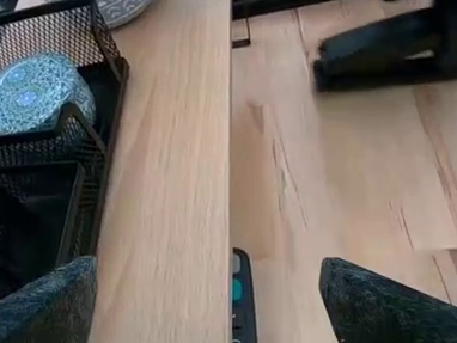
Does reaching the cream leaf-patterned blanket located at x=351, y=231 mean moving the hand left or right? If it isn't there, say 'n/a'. n/a
